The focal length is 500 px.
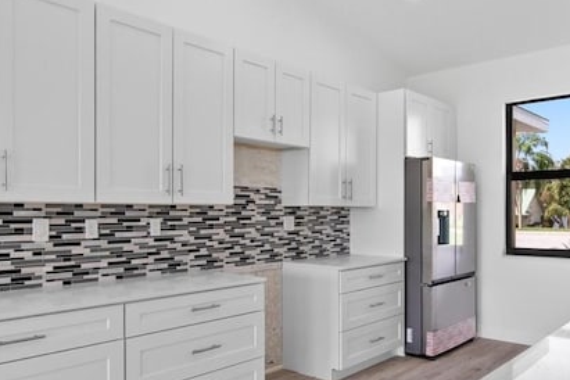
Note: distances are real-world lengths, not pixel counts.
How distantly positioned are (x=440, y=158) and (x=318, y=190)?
3.92ft

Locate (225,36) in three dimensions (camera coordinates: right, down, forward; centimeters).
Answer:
(-41, -108, 364)

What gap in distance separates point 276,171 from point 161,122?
1315 millimetres

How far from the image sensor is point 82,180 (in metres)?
2.53

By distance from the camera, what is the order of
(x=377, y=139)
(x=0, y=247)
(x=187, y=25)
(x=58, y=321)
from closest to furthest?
(x=58, y=321)
(x=0, y=247)
(x=187, y=25)
(x=377, y=139)

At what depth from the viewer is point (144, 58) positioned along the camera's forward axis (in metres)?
2.77

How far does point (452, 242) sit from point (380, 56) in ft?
6.35

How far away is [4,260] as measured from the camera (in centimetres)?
259

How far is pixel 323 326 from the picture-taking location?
365 cm

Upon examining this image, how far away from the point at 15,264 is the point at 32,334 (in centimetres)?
64

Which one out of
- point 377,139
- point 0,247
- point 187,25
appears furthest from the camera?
point 377,139

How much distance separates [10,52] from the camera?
2.31 metres

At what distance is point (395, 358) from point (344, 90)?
7.40 ft

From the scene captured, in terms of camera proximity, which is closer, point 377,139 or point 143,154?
point 143,154

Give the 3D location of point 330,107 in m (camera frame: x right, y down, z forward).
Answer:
(0.37, -0.65, 3.95)

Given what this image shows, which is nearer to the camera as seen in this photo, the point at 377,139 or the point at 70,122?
the point at 70,122

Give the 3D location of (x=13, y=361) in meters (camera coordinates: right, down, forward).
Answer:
(-1.06, 0.67, 2.06)

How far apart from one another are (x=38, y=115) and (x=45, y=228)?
2.07 feet

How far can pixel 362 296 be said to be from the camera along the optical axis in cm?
376

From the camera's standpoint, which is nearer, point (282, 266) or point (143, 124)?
point (143, 124)

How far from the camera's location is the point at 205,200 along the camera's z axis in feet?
9.81

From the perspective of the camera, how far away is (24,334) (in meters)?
2.09

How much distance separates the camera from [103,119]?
8.52 ft
